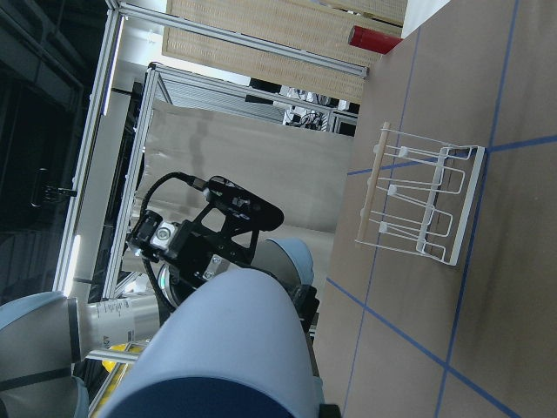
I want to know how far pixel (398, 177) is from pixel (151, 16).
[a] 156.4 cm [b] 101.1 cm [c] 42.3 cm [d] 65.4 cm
[b]
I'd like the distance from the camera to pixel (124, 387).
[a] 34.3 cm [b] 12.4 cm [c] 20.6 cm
[b]
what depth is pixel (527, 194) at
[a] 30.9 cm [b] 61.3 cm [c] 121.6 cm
[b]
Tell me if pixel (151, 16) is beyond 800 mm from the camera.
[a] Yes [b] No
[a]
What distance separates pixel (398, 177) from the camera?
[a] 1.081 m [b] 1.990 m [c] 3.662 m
[a]
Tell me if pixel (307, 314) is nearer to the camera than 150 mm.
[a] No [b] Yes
[a]
